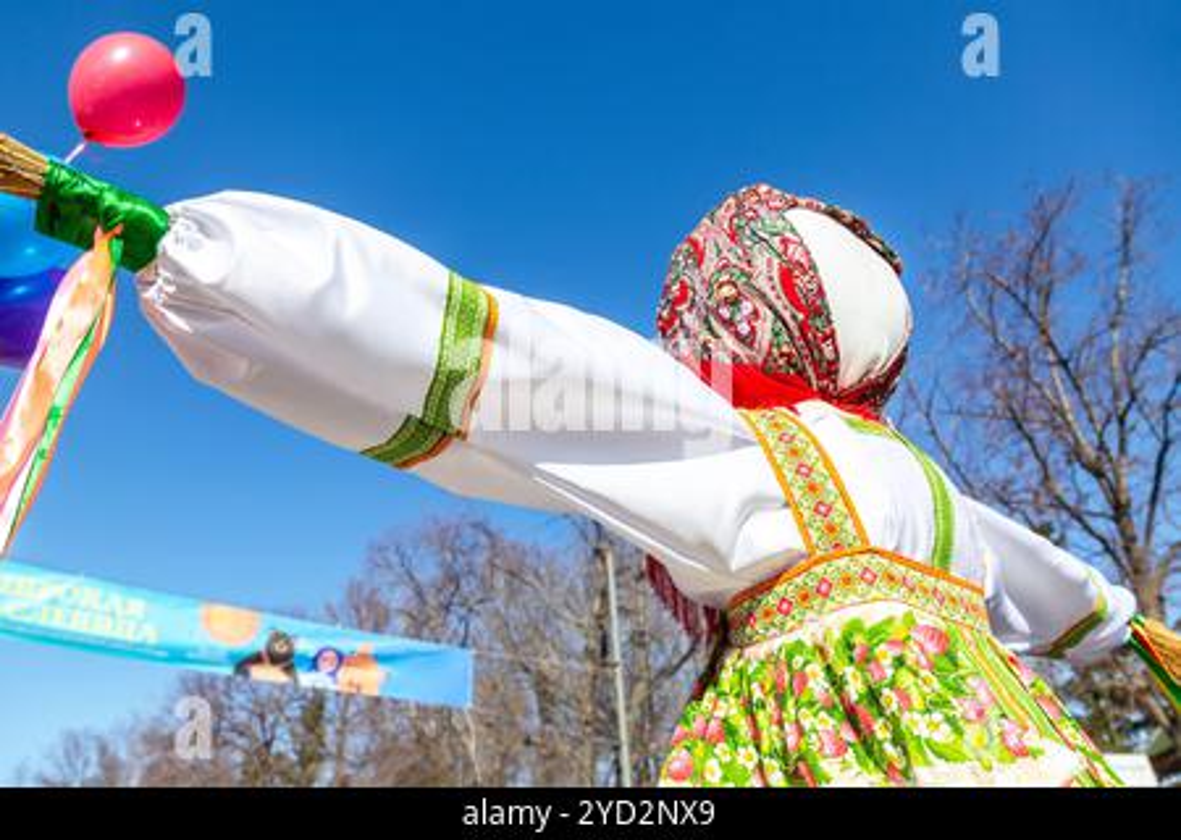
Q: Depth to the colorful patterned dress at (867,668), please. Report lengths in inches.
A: 81.7 inches
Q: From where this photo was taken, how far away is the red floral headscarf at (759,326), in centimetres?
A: 239.4 centimetres
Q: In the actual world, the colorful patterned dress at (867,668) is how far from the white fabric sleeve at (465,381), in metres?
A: 0.630 metres
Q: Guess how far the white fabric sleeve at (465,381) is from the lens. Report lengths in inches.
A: 79.7 inches
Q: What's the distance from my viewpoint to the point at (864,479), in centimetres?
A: 221.5 centimetres
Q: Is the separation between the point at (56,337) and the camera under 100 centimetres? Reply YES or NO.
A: NO
